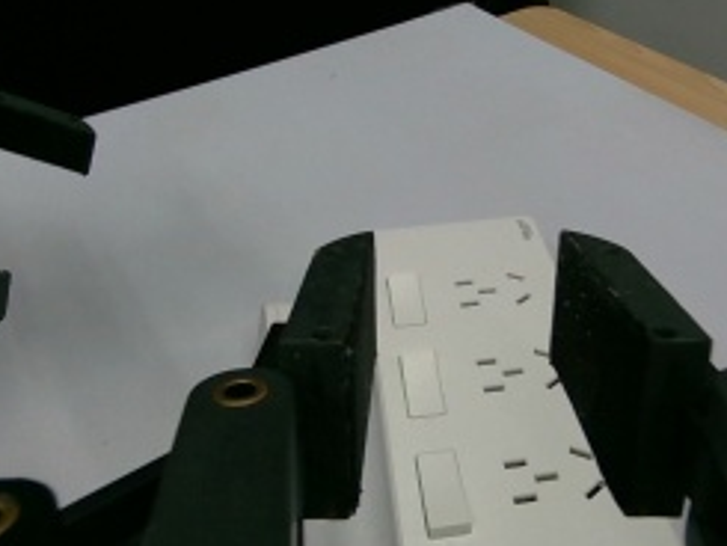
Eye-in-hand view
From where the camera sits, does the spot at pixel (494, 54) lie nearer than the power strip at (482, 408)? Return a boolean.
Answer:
false
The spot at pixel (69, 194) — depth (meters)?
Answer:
That's 0.387 meters.
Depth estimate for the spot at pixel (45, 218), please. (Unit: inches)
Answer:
It's roughly 14.6 inches from the lens.
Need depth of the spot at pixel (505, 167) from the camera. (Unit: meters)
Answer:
Roughly 0.380 meters from the viewpoint.
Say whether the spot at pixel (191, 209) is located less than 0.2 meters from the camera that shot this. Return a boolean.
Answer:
false
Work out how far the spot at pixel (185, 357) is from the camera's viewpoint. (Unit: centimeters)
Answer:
It's about 29.3 centimeters away.
